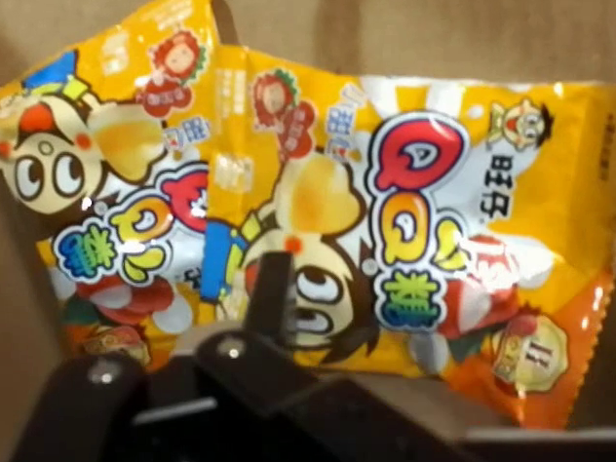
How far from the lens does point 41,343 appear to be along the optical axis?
0.271 metres

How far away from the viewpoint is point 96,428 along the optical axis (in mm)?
98

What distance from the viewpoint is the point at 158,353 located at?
23.7cm

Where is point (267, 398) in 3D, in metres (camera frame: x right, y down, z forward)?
(-0.006, 0.024, 0.102)

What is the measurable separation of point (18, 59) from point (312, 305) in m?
0.134

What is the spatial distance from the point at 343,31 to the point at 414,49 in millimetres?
21

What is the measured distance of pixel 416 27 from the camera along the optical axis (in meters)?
0.189

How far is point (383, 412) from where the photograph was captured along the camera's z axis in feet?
0.304

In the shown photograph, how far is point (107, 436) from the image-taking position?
9.7 cm

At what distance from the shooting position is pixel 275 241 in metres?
0.205

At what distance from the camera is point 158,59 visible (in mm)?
213

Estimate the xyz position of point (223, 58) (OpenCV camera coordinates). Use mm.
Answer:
(-24, -49, 205)

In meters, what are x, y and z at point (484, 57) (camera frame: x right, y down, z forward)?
(0.046, -0.046, 0.184)

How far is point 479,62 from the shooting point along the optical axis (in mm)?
184

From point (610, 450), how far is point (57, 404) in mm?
76

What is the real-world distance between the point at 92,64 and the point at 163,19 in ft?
0.091
